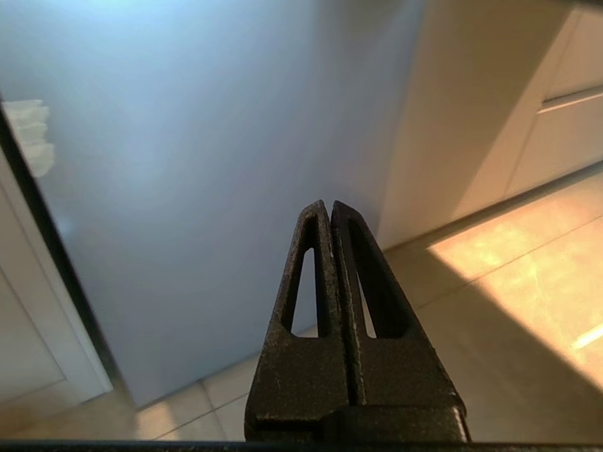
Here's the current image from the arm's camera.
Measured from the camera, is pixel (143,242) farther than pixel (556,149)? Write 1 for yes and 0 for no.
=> 0
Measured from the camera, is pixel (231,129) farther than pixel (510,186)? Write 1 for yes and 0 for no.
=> 0
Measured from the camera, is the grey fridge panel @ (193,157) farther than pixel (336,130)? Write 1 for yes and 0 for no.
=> 0
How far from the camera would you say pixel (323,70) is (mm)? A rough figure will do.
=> 609 millimeters
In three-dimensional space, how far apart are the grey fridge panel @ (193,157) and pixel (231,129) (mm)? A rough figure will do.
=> 69 millimeters
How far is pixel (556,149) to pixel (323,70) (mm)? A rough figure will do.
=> 1084 millimeters
